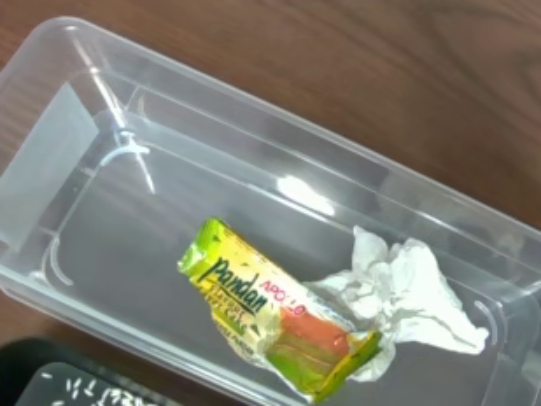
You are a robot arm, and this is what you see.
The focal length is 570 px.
Which border of the image, left or right, is nearer to the tissue?
right
In the horizontal range covered by the snack wrapper and the tissue, is the tissue at the right or left end?
right
